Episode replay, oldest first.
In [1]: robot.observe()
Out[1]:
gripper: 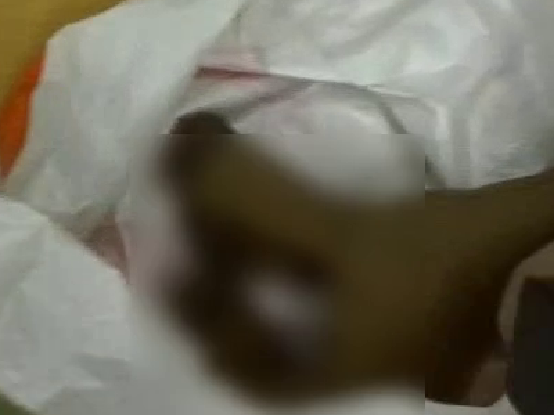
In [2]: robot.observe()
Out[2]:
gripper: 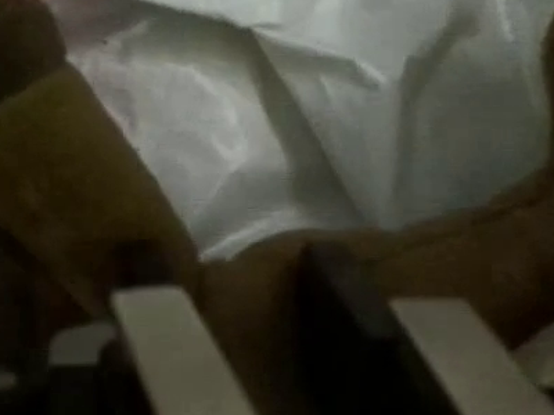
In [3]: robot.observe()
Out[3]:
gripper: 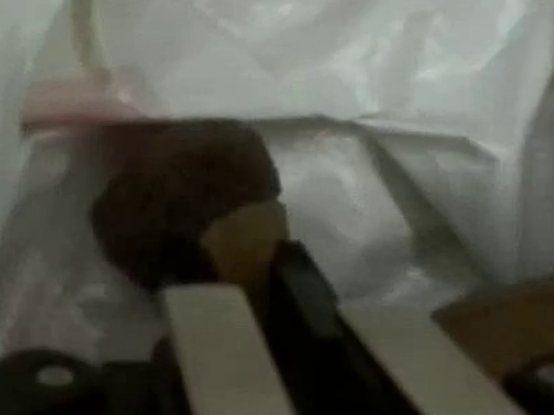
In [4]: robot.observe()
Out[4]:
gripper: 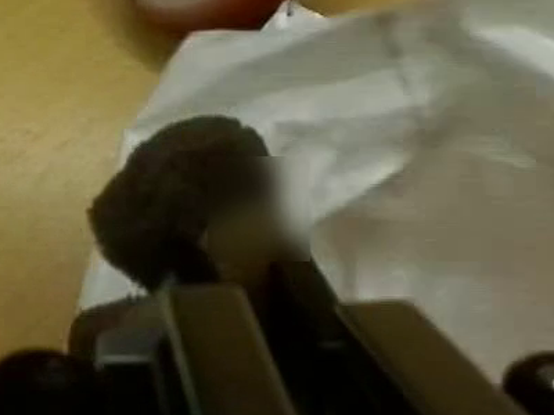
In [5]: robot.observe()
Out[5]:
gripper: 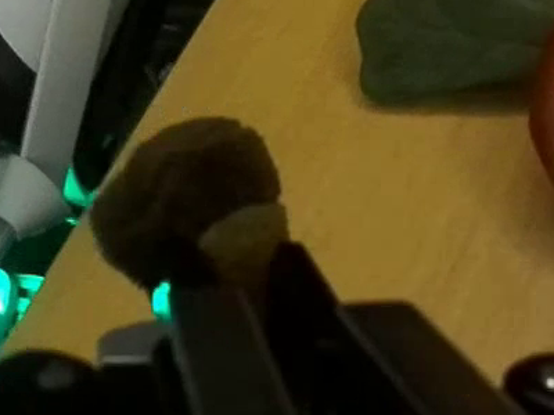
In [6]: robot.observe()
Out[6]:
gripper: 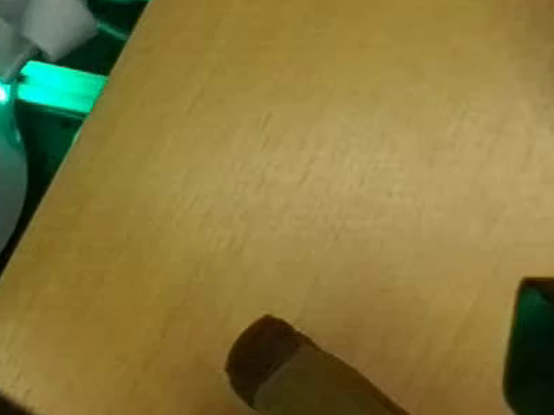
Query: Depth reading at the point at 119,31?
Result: 53.7 cm.
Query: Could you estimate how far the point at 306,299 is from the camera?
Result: 41.5 cm.
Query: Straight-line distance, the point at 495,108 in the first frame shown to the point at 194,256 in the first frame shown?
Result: 12.3 cm.
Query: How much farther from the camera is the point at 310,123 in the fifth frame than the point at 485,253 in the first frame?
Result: 7.4 cm.
